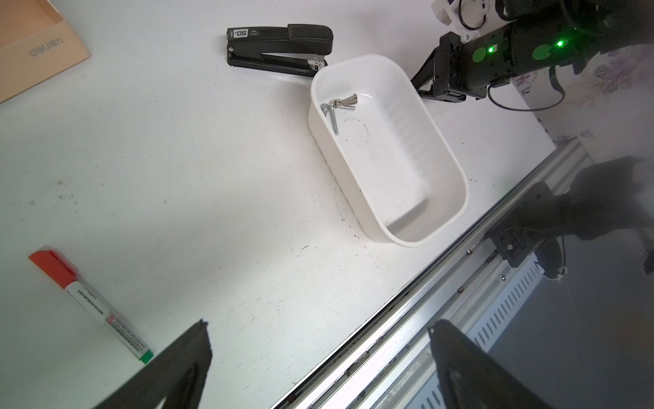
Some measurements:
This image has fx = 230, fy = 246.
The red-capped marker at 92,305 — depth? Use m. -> Its depth is about 0.219 metres.
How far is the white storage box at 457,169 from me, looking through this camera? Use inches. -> Approximately 12.8 inches.
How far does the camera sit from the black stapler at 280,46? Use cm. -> 32.1 centimetres, roughly.
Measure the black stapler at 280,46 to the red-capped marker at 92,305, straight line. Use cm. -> I'd say 35.2 centimetres.
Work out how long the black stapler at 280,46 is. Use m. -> It's about 0.145 metres long.
